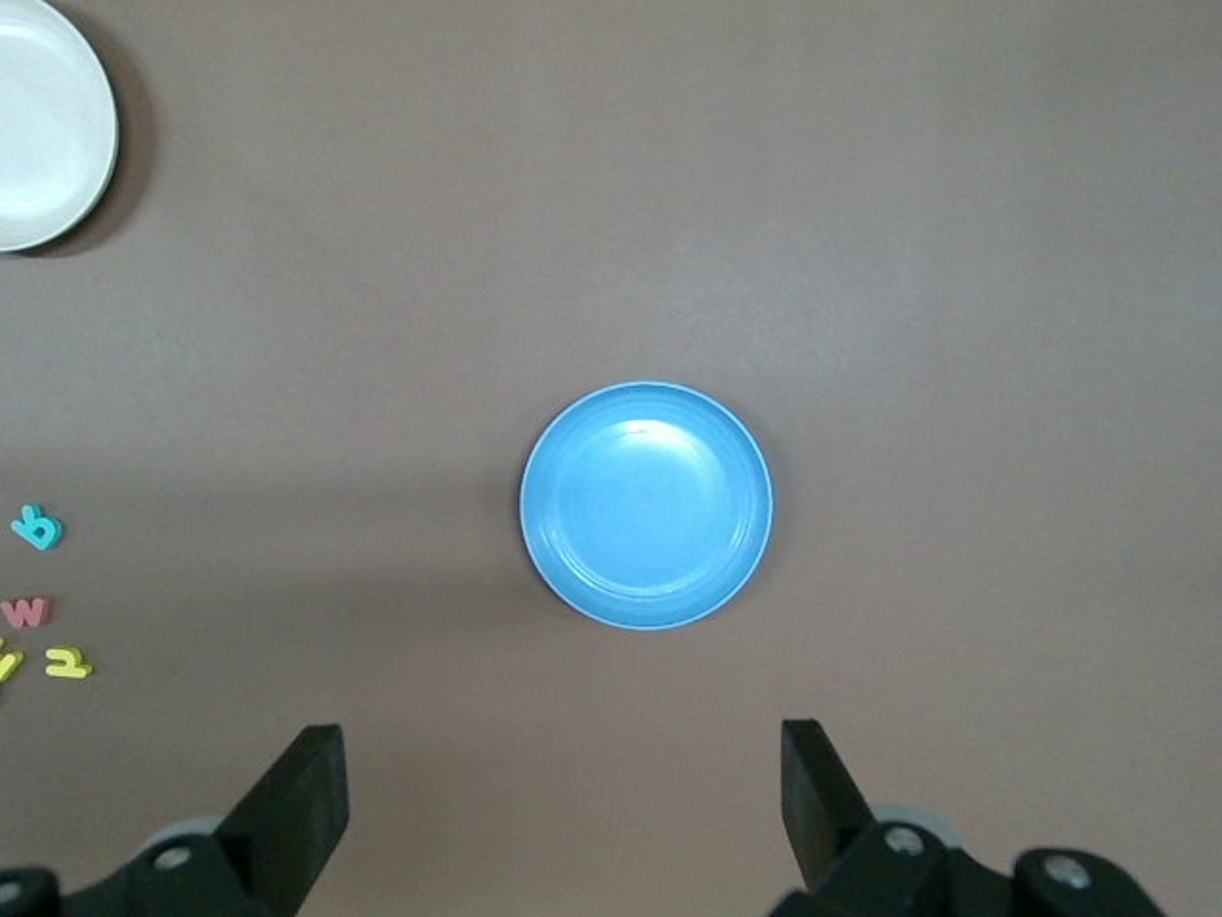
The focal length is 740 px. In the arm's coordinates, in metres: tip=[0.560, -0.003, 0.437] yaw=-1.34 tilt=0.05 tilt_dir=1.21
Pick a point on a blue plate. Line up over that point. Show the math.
Blue plate: at (646, 488)
Where the gripper would land: (619, 488)
Gap right in the image ≈ 0.022 m
Gap up in the image ≈ 0.001 m
Image right, in the arm's axes = (cos(yaw), sin(yaw)) = (cos(-1.34), sin(-1.34)) = (0.229, -0.973)
Image up, in the arm's axes = (-sin(yaw), cos(yaw)) = (0.973, 0.229)
Move = gap right × image right + gap up × image up = 0.022 × (0.229, -0.973) + 0.001 × (0.973, 0.229) = (0.006, -0.021) m
Goal = tip + move = (0.560, -0.003) + (0.006, -0.021) = (0.566, -0.024) m
Distance to move = √(0.006² + (-0.021)²) = 0.022 m
Lined up before the move (within 0.02 m)? 0.022 ≥ 0.02, so no
